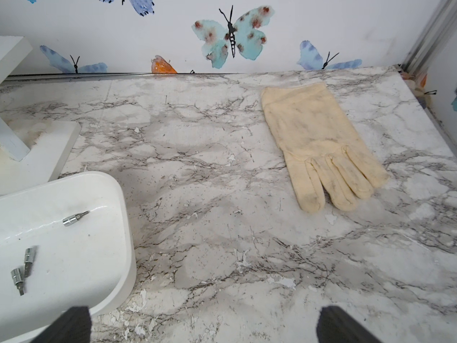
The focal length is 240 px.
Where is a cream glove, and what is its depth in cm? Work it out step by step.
Pixel: (330, 159)
Opposite edges: (271, 87), (355, 206)
Size in the image = √((355 − 271)² + (206 − 87)²) = 146 px
Actual size ≈ 24.2 cm
Distance from the camera = focal length × actual size / size in the image = 240 × 24.2 / 146 = 39.8 cm
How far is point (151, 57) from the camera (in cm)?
52.6
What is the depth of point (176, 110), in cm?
46.3
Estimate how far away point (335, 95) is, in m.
0.46
